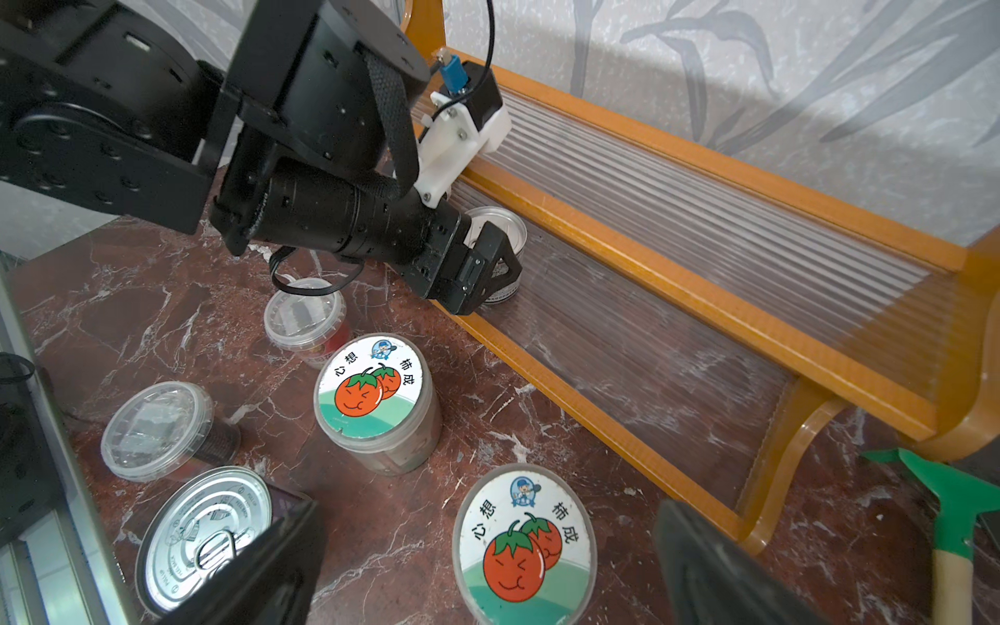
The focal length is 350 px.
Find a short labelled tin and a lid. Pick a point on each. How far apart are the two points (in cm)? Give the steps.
Short labelled tin: pixel (224, 509), depth ≈ 22.0 cm
Lid: pixel (522, 539), depth ≈ 20.4 cm
Offset across the image ≈ 18.6 cm
Depth offset = 22.0 - 20.4 = 1.6 cm
Distance = √(offset across the image² + depth offset²) = √(18.6² + 1.6²) = 18.7 cm
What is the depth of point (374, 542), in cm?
27.9
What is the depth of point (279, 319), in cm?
32.0
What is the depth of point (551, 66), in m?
0.584
